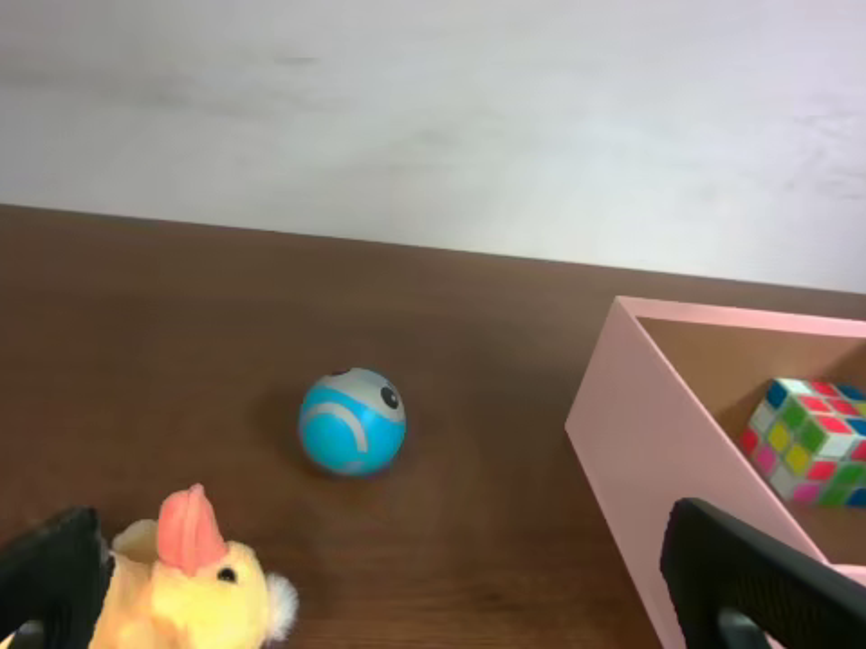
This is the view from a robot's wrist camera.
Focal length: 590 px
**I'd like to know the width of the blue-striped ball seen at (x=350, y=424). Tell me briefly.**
Maybe 2 inches.

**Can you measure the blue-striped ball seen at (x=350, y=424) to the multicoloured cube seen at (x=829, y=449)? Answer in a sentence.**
I'd say 11 inches.

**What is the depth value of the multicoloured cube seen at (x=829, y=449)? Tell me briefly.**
Around 13 inches.

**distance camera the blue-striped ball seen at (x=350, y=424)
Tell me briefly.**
Estimated at 12 inches.

